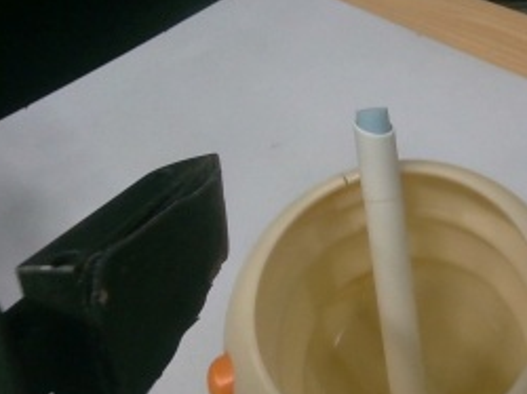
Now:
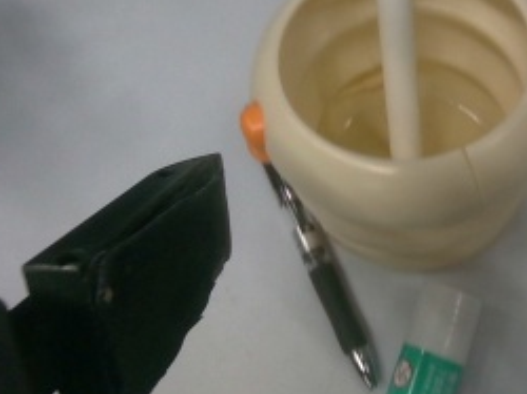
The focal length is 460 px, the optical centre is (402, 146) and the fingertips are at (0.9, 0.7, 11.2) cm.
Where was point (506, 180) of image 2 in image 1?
out of view
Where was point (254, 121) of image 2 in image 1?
[221, 375]
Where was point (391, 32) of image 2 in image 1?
[382, 255]
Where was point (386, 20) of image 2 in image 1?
[377, 242]
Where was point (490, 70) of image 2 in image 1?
[493, 270]
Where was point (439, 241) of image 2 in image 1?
out of view
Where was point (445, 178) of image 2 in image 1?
out of view
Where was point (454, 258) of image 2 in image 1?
out of view
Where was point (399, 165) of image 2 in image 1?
out of view
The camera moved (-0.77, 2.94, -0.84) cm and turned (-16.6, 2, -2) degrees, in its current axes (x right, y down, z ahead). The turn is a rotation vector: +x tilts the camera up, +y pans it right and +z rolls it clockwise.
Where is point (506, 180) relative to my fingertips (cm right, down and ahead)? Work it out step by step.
Match in image 1: out of view, so can't triangulate
Estimated depth ≈ 12.9 cm
Right of the camera = (x - centre x) * depth / focal length = (506 - 402) * 12.9 / 460 = 2.9 cm
Down from the camera = (y - centre y) * depth / focal length = (180 - 146) * 12.9 / 460 = 1.0 cm
From the fingertips = (right, down, depth) - fingertips = (2.9, 1.0, 12.9) - (0.9, 0.7, 11.2) = (2.0, 0.3, 1.7) cm
Between the fingers? maybe
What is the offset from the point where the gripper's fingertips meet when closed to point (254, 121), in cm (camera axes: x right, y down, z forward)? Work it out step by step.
Match in image 1: (221, 375)
Lens distortion: small
With the camera's turn undone = (221, 375) rotated by (16.6, -2, 2) degrees = (214, 222)
Parallax in y = 222 - 121 = 101 px
Pixels from centre = 222 - 146 = 76 px
Depth = (focal length * move down - pixels from centre * move ahead) / parallax = (460 * 2.94 - 76 * (-0.84)) / 101 = (1352.4 - (-63.84)) / 101 = 1416.24 / 101 = 14.0 cm
Right of the camera = (x - centre x) * depth / focal length = (254 - 402) * 14.0 / 460 = -4.5 cm
Down from the camera = (y - centre y) * depth / focal length = (121 - 146) * 14.0 / 460 = -0.8 cm
From the fingertips = (right, down, depth) - fingertips = (-4.5, -0.8, 14.0) - (0.9, 0.7, 11.2) = (-5.4, -1.5, 2.8) cm
Between the fingers? no
